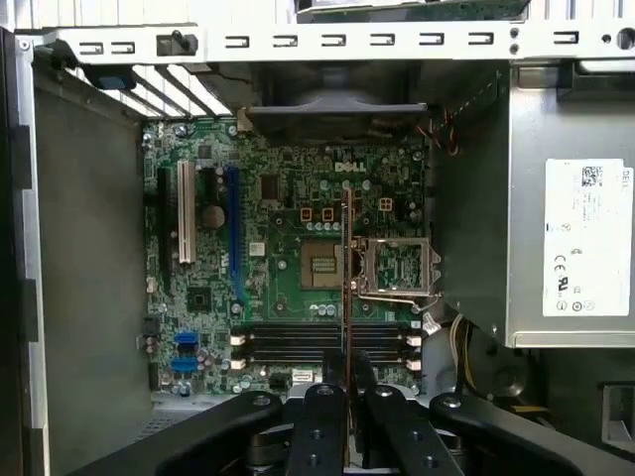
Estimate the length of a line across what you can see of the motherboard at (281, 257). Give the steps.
Real size ≈ 24.4 cm
Endpoints: (146, 256), (429, 260)
Apparent size = √((429 − 146)² + (260 − 256)²) = 283 px
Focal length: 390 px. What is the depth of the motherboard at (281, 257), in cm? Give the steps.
Depth = focal length × real size / apparent size = 390 × 24.4 / 283 = 33.6 cm
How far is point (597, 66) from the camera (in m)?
0.175
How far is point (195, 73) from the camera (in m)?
0.201
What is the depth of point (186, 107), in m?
0.314
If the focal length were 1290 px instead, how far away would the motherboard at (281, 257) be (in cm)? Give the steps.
Depth = focal length × real size / apparent size = 1290 × 24.4 / 283 = 111.2 cm
